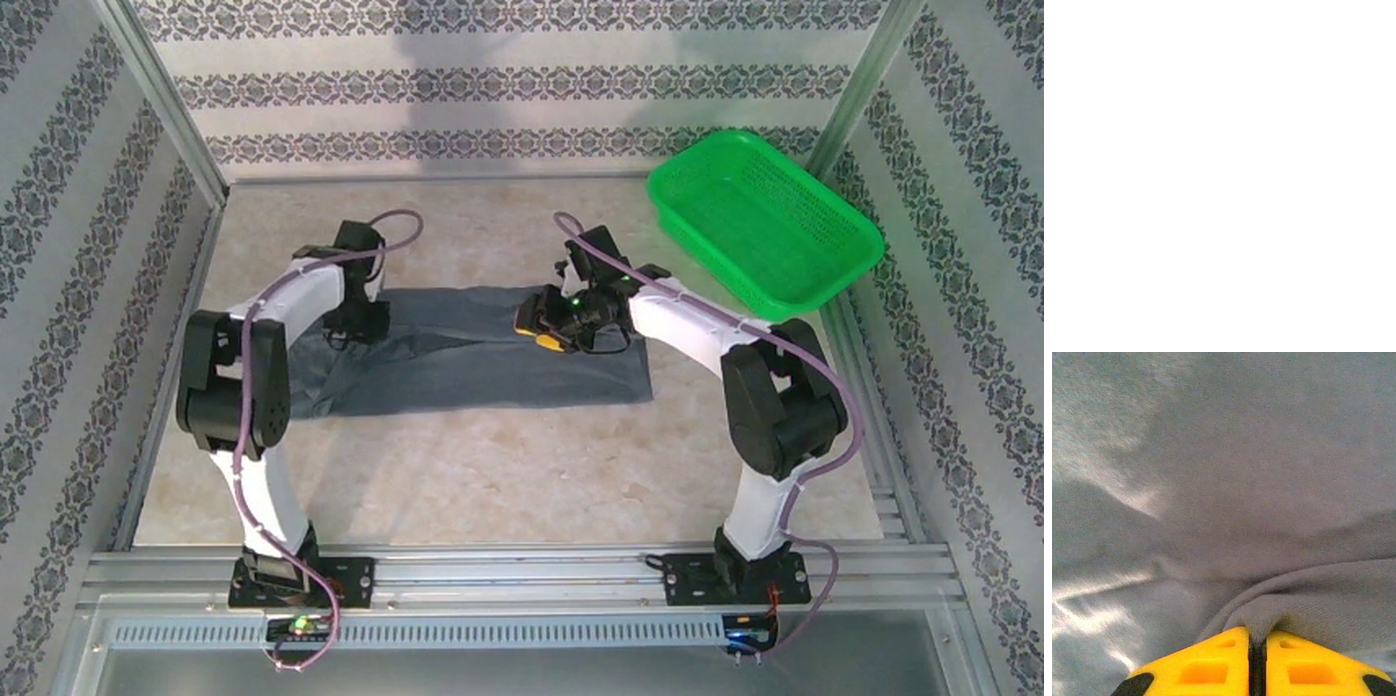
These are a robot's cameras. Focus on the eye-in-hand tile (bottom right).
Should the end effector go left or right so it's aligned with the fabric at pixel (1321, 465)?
Right.

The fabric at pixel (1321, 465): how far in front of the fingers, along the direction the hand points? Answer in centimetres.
3.7 centimetres.

